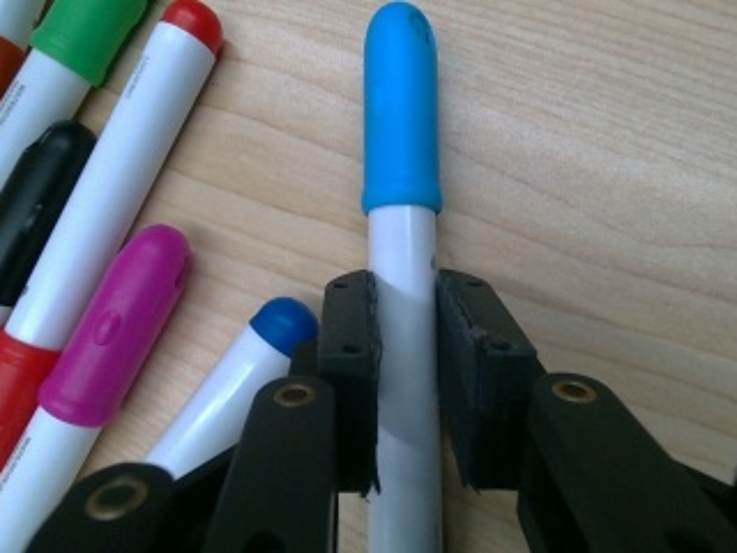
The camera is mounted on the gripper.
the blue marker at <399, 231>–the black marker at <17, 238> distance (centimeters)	9.2
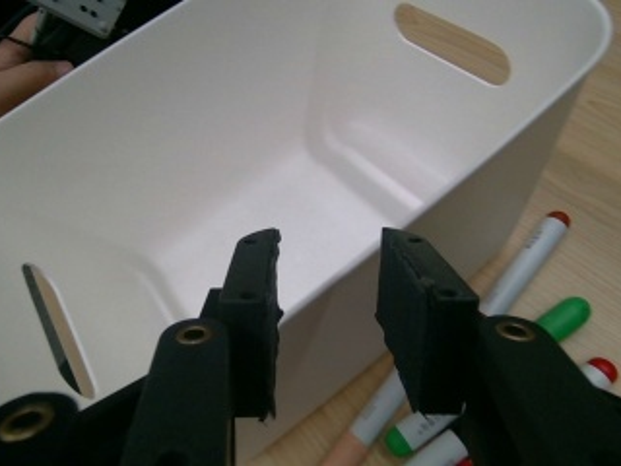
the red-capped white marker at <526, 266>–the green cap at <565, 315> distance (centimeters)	3.3
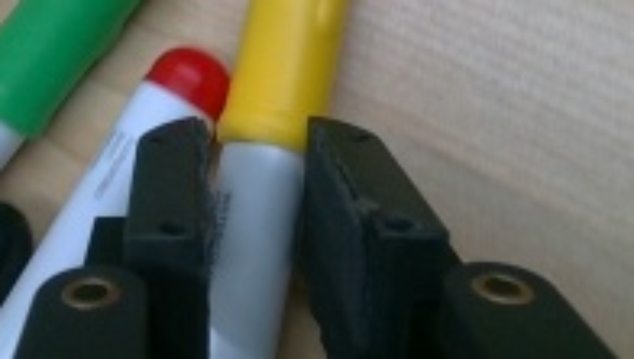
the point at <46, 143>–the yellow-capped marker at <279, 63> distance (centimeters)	5.6
